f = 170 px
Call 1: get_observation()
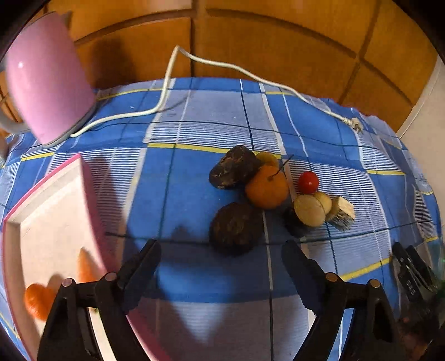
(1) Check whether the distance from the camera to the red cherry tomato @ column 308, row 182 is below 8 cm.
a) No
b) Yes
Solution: a)
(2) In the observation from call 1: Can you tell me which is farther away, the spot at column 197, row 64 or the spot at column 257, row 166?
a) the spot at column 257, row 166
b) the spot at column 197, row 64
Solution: b)
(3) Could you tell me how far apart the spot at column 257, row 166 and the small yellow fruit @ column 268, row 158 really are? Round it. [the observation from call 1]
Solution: 3 cm
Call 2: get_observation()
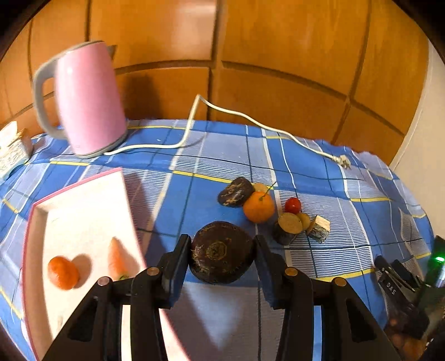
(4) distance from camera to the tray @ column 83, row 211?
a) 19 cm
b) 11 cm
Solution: a)
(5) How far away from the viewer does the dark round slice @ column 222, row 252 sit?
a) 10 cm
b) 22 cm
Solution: a)
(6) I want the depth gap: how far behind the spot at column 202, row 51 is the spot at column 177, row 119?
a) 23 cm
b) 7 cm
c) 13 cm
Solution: c)
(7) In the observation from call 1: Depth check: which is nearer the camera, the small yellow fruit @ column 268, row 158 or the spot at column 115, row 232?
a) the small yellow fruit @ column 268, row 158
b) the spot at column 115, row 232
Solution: b)
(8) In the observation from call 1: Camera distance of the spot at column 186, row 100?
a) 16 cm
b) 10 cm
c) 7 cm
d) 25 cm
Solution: d)
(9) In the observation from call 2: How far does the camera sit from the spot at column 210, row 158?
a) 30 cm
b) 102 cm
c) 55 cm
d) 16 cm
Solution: a)
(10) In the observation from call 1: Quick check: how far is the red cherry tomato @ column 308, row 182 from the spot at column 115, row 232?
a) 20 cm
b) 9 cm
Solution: a)
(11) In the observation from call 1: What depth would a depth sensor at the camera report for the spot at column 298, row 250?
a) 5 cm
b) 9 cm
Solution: b)
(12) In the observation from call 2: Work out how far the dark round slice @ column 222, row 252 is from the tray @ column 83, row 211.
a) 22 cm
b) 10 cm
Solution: a)
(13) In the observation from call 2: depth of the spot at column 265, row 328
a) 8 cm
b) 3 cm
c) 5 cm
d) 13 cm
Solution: d)
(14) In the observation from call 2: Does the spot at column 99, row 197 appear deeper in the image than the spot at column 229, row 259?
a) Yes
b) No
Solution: a)
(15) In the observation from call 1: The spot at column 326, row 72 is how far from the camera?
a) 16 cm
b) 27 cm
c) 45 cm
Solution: b)
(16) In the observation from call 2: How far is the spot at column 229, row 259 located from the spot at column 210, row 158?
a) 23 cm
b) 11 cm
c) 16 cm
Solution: a)
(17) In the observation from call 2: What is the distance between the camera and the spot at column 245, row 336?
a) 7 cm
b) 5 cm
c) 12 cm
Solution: c)
